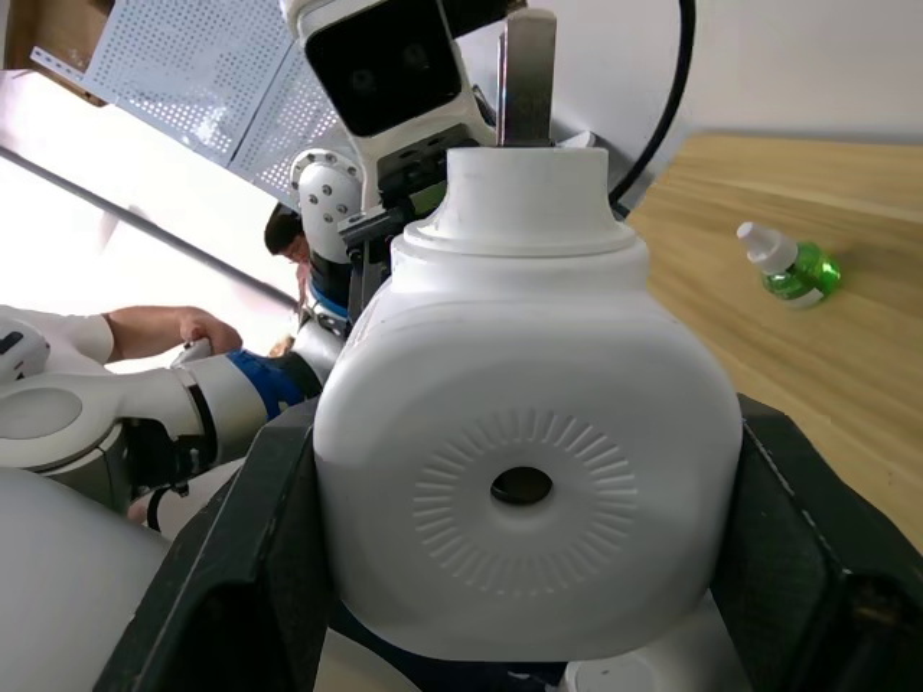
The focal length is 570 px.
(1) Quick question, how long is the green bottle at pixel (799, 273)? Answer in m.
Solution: 0.078 m
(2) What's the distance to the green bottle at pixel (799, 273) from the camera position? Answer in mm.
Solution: 387 mm
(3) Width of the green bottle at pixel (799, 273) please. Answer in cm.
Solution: 3.6 cm
